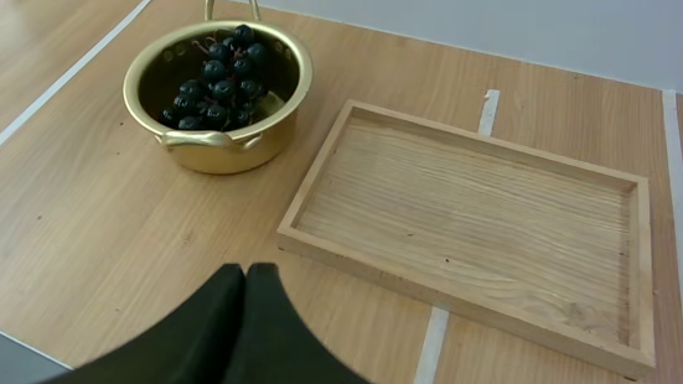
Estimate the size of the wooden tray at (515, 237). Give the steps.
Physical size ≈ 25.9 cm
Edges: (316, 159), (651, 283)
Size in pixels = √((651 - 316)² + (283 - 159)²) = 357 px
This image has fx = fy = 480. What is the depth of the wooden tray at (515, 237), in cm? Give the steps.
Distance from the camera = focal length · physical size / size in pixels = 480 · 25.9 / 357 = 34.8 cm
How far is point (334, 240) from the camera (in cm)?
38.0
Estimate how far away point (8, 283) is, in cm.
37.6
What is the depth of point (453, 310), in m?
0.343
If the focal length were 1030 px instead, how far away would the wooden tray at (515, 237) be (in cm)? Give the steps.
Distance from the camera = focal length · physical size / size in pixels = 1030 · 25.9 / 357 = 74.7 cm
